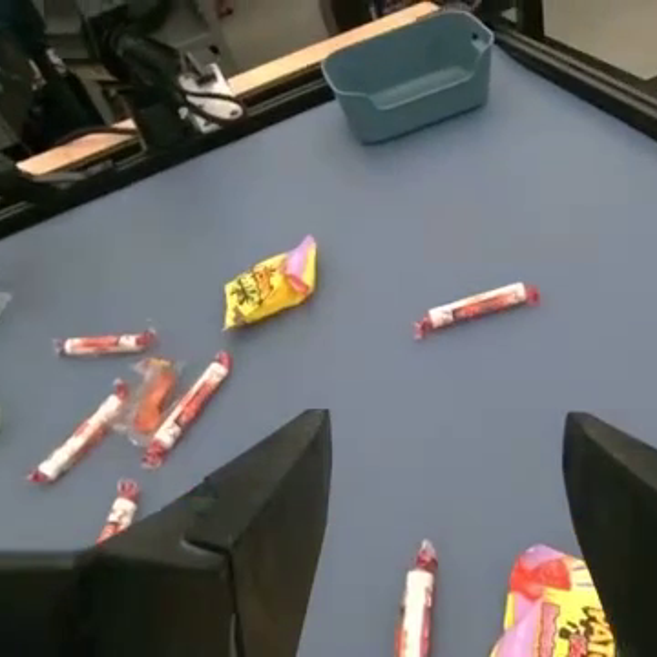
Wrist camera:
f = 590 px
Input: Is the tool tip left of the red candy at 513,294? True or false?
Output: True.
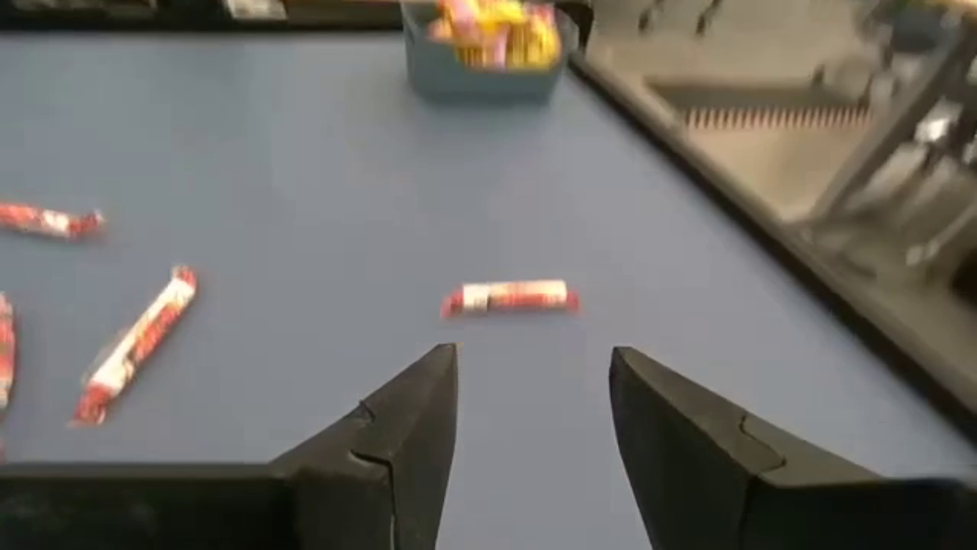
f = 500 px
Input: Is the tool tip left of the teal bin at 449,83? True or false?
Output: False.
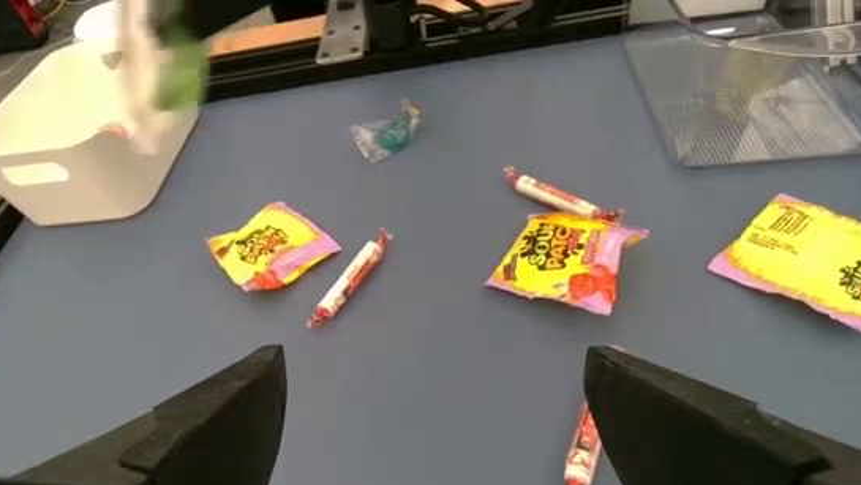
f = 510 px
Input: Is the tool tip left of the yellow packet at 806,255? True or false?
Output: True.
